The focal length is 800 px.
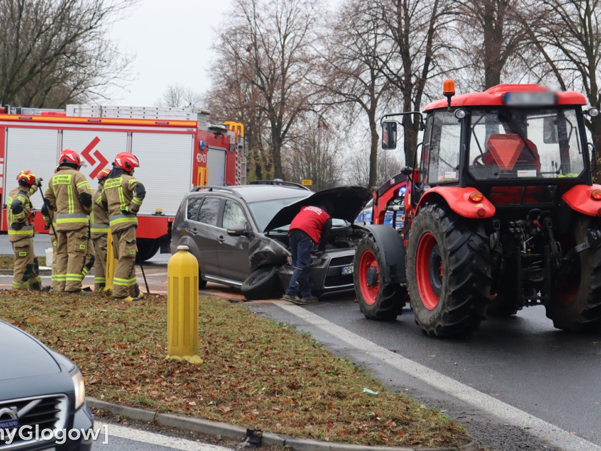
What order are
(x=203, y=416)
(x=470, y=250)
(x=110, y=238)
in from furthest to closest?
(x=110, y=238)
(x=470, y=250)
(x=203, y=416)

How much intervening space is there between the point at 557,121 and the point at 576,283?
1.76m

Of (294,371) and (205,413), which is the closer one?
(205,413)

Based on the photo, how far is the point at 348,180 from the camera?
222 ft

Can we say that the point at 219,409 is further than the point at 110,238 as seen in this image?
No

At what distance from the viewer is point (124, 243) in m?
11.1

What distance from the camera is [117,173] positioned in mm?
11369

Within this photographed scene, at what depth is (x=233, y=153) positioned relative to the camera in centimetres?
1984

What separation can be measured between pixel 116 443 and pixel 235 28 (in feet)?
133

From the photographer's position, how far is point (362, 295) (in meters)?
10.2

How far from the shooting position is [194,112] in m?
18.3

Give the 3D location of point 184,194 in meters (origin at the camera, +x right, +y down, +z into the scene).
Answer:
(-2.61, -0.69, 17.95)

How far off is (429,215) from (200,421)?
13.3 ft

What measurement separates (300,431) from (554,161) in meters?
4.83

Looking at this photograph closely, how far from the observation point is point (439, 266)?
28.5ft

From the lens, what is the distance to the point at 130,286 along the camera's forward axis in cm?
1123

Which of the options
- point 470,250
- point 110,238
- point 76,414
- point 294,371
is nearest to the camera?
point 76,414

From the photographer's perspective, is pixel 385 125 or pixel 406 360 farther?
pixel 385 125

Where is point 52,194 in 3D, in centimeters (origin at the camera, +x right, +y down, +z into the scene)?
(-370, -47, 1196)

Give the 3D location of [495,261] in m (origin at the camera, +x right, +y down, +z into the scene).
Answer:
(1.99, 0.37, 8.13)

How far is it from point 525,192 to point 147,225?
1119cm

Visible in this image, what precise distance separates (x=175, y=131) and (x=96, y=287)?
663cm

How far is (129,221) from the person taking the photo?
11164 millimetres
